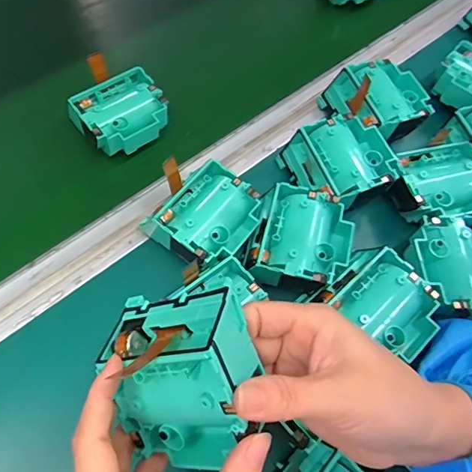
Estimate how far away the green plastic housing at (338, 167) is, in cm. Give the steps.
Endpoints: (297, 184), (378, 130)
Real span ~ 8.5 cm
Apparent span = sqrt((378 - 297)**2 + (184 - 130)**2) = 97 px
Focal length ~ 440 px
Distance from the camera = focal length * real span / apparent span = 440 * 8.5 / 97 = 38.6 cm
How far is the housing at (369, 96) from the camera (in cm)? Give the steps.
Endpoints: (336, 76), (428, 117)
Real span ~ 9.6 cm
Apparent span = sqrt((428 - 336)**2 + (117 - 76)**2) = 101 px
Distance from the camera = focal length * real span / apparent span = 440 * 9.6 / 101 = 41.8 cm
